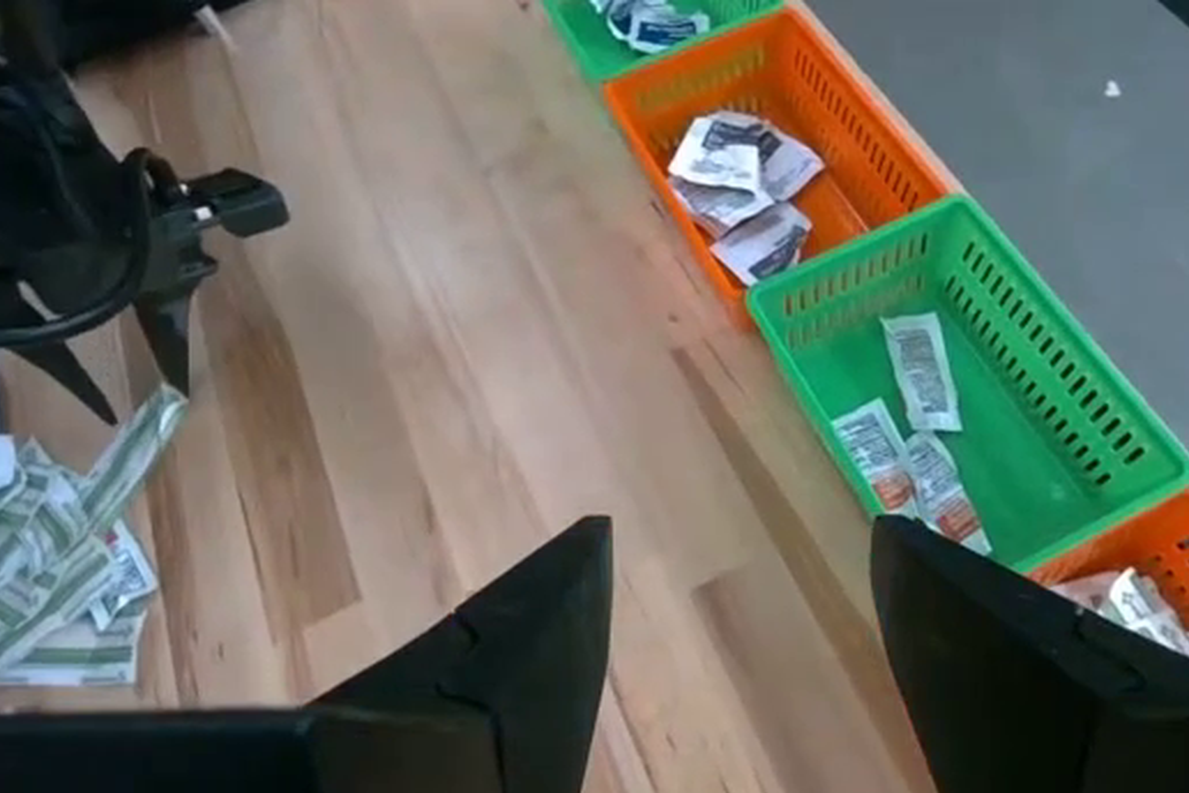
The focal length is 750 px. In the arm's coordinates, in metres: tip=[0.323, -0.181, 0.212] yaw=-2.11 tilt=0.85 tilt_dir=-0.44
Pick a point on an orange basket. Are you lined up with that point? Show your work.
Orange basket: pixel (763, 70)
Where the gripper would land if lowered straight down: (769, 710)
Error right in the picture ≈ 0.014 m
Error up in the picture ≈ 0.325 m
Picture right, in the arm's axes = (cos(yaw), sin(yaw)) = (cos(-2.11), sin(-2.11)) = (-0.513, -0.858)
Picture up, in the arm's axes = (-sin(yaw), cos(yaw)) = (0.858, -0.513)
Move = error right · picture right + error up · picture up = 0.014 · (-0.513, -0.858) + 0.325 · (0.858, -0.513) = (0.272, -0.179) m
Target = tip + move = (0.323, -0.181) + (0.272, -0.179) = (0.595, -0.360) m
Length of the move = √(0.272² + (-0.179)²) = 0.326 m
Lined up (within 0.02 m)? 0.326 ≥ 0.02, so no
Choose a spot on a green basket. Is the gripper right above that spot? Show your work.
Green basket: pixel (1070, 457)
Where the gripper would land if lowered straight down: (769, 710)
Error right in the picture ≈ 0.135 m
Error up in the picture ≈ 0.099 m
Picture right, in the arm's axes = (cos(yaw), sin(yaw)) = (cos(-2.11), sin(-2.11)) = (-0.513, -0.858)
Picture up, in the arm's axes = (-sin(yaw), cos(yaw)) = (0.858, -0.513)
Move = error right · picture right + error up · picture up = 0.135 · (-0.513, -0.858) + 0.099 · (0.858, -0.513) = (0.016, -0.167) m
Target = tip + move = (0.323, -0.181) + (0.016, -0.167) = (0.339, -0.348) m
Length of the move = √(0.016² + (-0.167)²) = 0.168 m
Lined up (within 0.02 m)? 0.168 ≥ 0.02, so no
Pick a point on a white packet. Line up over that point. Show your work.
White packet: pixel (911, 333)
Where the gripper would land if lowered straight down: (769, 710)
Error right in the picture ≈ 0.077 m
Error up in the picture ≈ 0.168 m
Picture right, in the arm's axes = (cos(yaw), sin(yaw)) = (cos(-2.11), sin(-2.11)) = (-0.513, -0.858)
Picture up, in the arm's axes = (-sin(yaw), cos(yaw)) = (0.858, -0.513)
Move = error right · picture right + error up · picture up = 0.077 · (-0.513, -0.858) + 0.168 · (0.858, -0.513) = (0.105, -0.152) m
Target = tip + move = (0.323, -0.181) + (0.105, -0.152) = (0.428, -0.333) m
Length of the move = √(0.105² + (-0.152)²) = 0.185 m
Lined up already (within 0.02 m)? 0.185 ≥ 0.02, so no
